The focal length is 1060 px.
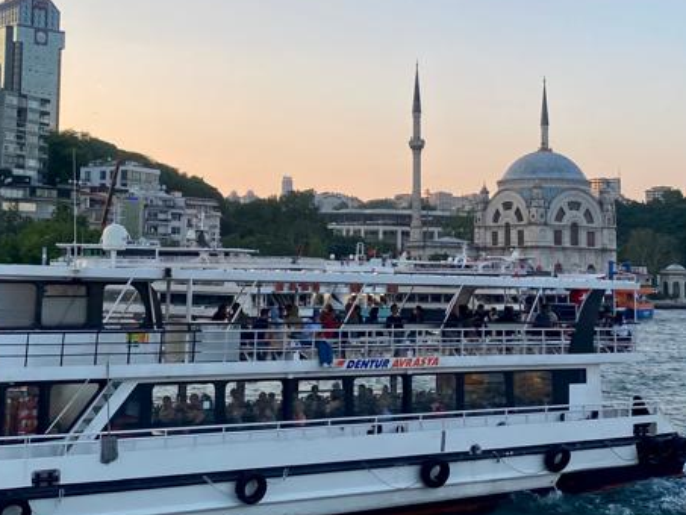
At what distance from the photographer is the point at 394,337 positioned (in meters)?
19.0

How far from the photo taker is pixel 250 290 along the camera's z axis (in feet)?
62.1

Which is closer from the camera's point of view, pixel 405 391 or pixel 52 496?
pixel 52 496

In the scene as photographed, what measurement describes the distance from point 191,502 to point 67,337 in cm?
303

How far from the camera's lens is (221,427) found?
16.4 meters

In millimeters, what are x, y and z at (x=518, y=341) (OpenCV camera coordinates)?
(3265, 1546, 19905)

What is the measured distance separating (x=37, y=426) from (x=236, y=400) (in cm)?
316

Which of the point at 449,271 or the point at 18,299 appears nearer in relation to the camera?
the point at 18,299

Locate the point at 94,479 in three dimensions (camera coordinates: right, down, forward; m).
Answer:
(-3.45, 3.07, 15.05)

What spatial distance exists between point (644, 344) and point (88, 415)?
58.2 m

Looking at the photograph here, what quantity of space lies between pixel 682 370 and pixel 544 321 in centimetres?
2992

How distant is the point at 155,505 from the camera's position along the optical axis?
1544 centimetres

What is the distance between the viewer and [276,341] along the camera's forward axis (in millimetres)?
17731

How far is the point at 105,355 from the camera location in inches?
628

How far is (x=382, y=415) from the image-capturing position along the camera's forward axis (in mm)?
18177

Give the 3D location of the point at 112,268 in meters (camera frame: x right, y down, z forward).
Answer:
(-3.48, 0.16, 16.10)

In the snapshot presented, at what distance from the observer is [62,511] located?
14.8 metres

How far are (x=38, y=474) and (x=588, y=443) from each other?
10.0 m

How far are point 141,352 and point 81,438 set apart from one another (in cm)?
161

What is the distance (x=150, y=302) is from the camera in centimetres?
1694

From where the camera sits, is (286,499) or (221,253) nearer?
(286,499)
